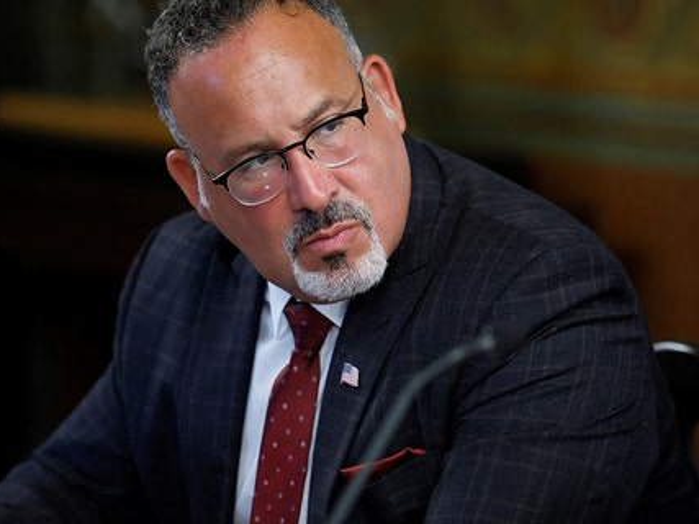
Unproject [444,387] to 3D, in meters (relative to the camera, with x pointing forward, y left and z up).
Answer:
(4.53, -0.13, -0.17)

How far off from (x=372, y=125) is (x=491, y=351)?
0.42m

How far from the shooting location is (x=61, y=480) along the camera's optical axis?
5.34 m

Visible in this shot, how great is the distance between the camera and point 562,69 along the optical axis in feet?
31.4

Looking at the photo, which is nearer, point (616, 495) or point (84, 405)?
point (616, 495)

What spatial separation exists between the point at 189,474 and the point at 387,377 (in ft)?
1.75

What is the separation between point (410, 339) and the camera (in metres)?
4.69

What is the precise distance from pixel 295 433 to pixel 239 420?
6.8 inches

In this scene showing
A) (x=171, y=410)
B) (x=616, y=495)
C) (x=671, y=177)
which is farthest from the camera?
(x=671, y=177)

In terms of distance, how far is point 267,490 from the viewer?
4.87m

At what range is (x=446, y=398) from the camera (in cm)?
454

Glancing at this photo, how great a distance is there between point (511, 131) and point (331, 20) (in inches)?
209

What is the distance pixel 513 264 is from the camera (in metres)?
4.58

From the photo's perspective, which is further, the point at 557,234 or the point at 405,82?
the point at 405,82

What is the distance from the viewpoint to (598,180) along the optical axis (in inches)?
371

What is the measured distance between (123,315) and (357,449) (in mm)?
832

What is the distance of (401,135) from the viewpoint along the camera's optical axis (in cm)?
479

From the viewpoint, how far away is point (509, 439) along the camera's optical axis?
4376mm

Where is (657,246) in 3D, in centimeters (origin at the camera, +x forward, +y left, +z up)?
(909, -82, 4)

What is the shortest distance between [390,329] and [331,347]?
0.65 ft

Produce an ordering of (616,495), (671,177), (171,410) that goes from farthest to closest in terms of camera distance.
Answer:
(671,177)
(171,410)
(616,495)

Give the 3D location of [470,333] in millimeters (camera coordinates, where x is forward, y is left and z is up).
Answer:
(4567, -163, -96)

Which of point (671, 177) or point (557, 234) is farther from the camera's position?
point (671, 177)
